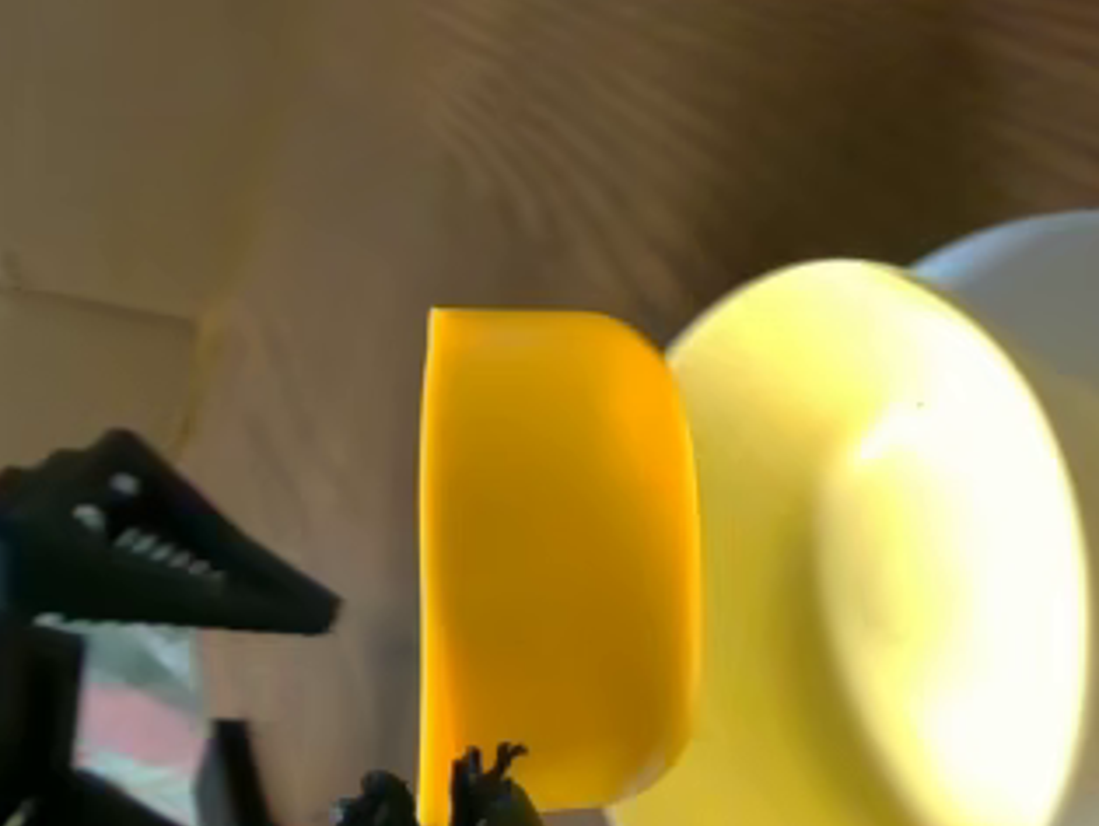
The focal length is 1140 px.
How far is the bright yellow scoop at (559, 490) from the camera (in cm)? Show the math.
Actual size ≈ 5.5 cm
Endpoints: (559, 313), (559, 806)
Size in the image = 806 - 313 = 493 px
Depth = focal length · actual size / size in the image = 1140 · 5.5 / 493 = 12.7 cm
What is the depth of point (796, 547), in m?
0.245
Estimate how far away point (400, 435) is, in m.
0.571
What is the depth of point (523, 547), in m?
0.117
